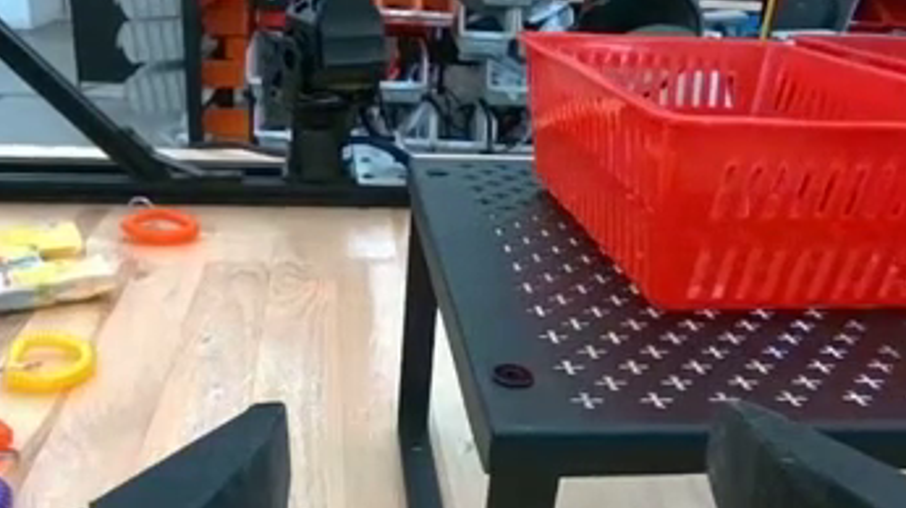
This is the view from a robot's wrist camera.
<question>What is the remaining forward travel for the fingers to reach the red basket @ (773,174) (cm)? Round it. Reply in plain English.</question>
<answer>Projected onto the approach axis, the distance from the fingertips to the red basket @ (773,174) comes to 11 centimeters.</answer>
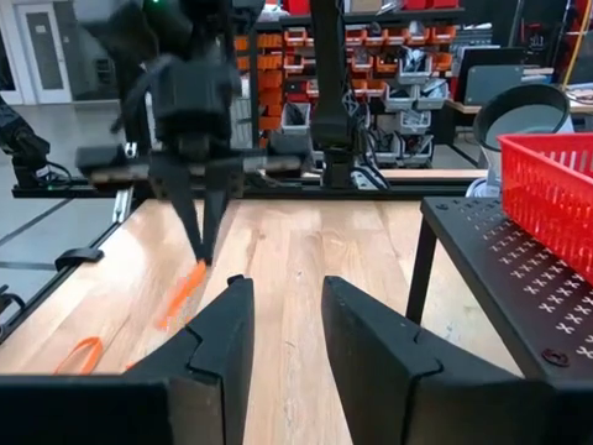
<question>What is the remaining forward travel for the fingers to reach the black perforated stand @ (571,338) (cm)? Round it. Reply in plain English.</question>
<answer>Projected onto the approach axis, the distance from the fingertips to the black perforated stand @ (571,338) comes to 5 centimeters.</answer>
